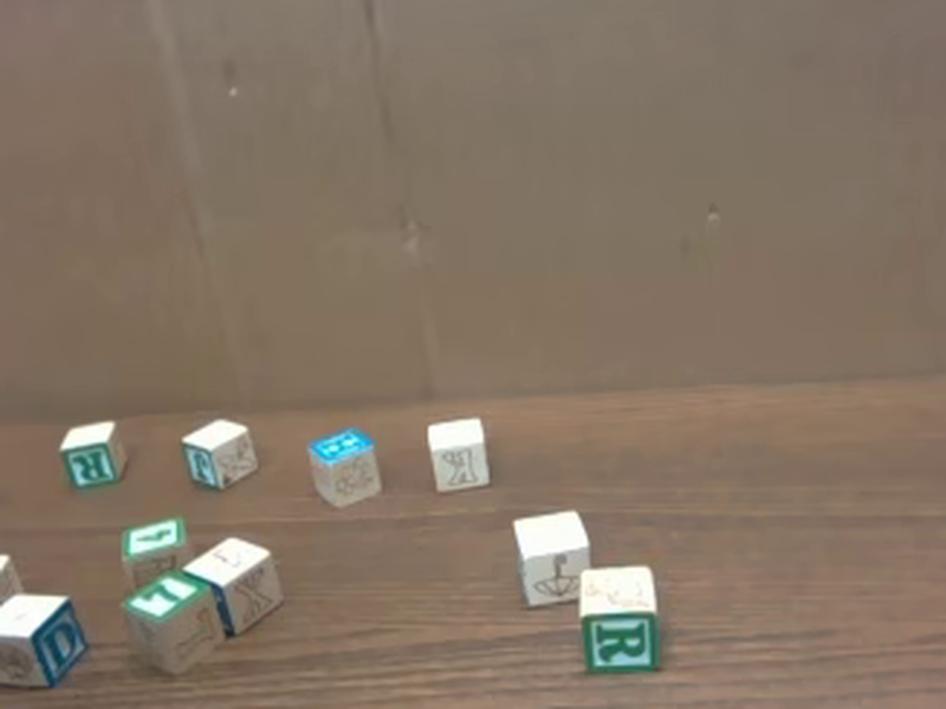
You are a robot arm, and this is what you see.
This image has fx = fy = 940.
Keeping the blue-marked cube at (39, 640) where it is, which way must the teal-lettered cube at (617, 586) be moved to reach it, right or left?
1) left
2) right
1) left

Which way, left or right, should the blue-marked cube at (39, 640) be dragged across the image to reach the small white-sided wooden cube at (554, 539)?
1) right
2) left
1) right

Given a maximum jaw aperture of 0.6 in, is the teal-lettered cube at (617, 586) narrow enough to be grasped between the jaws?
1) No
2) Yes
1) No

